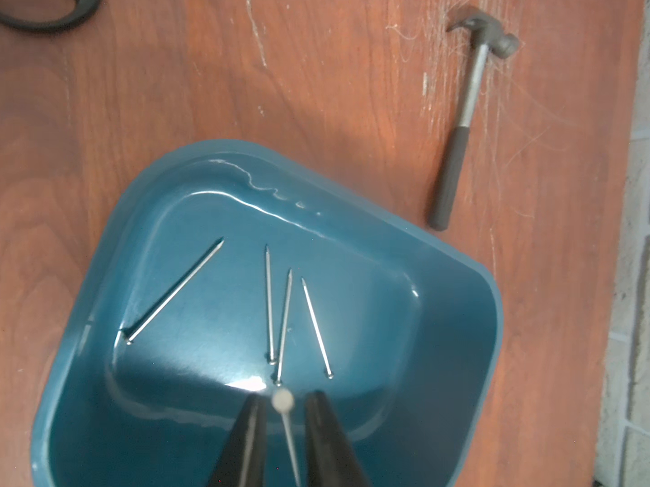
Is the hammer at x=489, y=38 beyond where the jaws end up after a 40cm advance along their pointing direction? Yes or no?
no
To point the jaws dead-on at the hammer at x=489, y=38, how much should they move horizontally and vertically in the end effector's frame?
right by 16.5cm, then up by 10.3cm
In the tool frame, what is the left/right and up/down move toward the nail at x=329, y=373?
right by 2.9cm, then down by 10.6cm
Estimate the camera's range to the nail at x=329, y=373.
22.5cm
